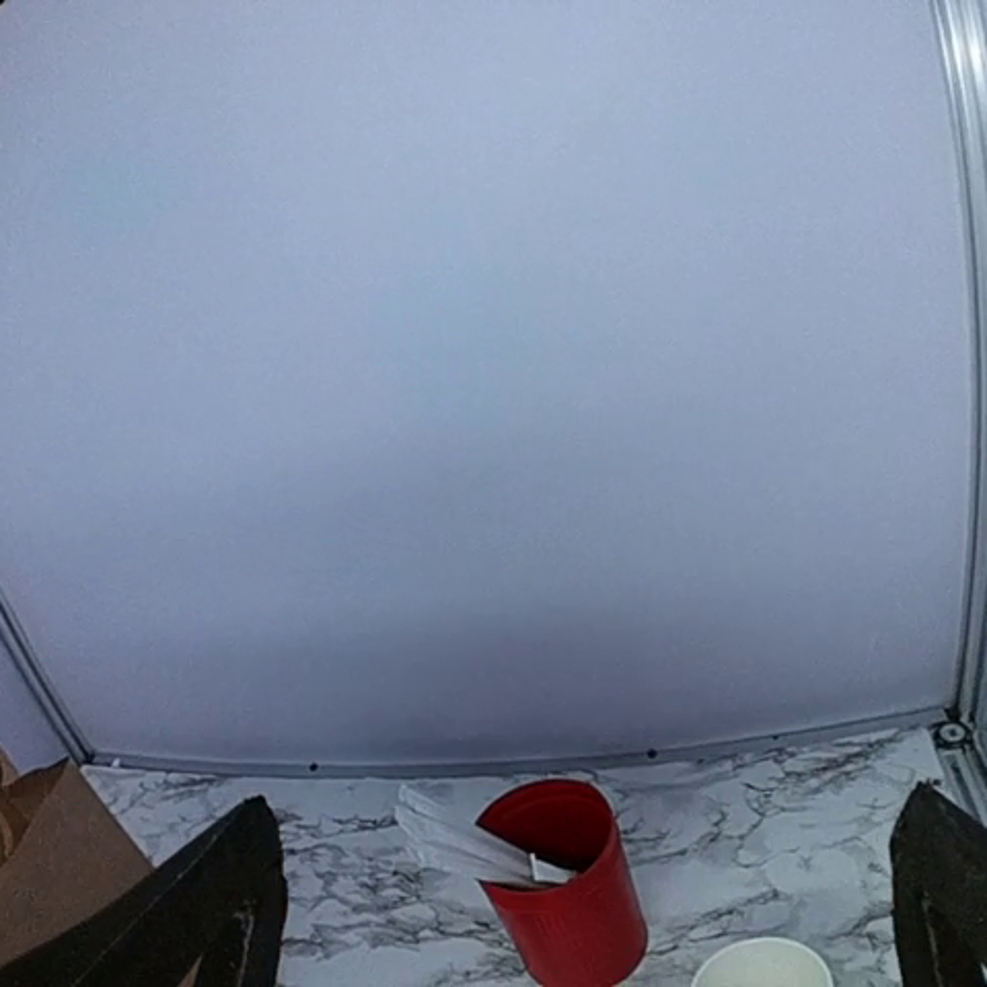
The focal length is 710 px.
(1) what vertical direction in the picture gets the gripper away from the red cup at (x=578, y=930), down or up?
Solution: Up.
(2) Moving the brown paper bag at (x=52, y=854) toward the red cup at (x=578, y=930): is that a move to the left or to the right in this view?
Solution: Right.
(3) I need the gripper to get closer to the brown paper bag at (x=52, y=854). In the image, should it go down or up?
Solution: Down.
